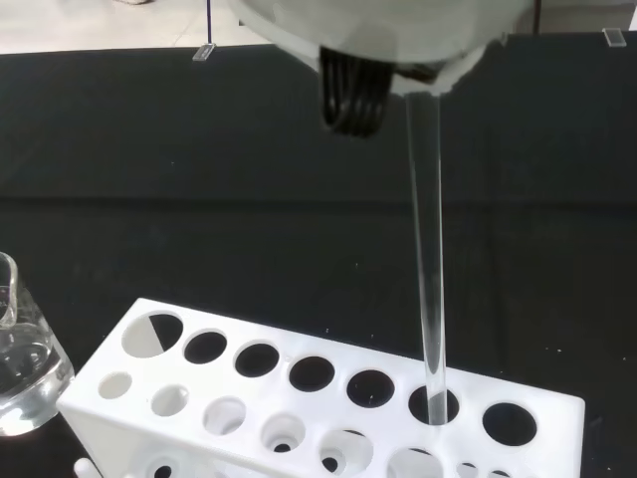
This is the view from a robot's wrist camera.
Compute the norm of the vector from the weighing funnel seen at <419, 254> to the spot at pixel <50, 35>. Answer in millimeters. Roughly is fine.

This photo doesn't show any weighing funnel.

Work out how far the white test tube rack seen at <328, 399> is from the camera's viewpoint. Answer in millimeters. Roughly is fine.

~269 mm

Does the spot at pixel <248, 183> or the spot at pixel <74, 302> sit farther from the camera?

the spot at pixel <248, 183>

